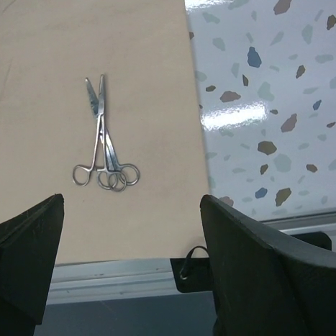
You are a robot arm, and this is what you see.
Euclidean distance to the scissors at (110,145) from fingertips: 20 cm.
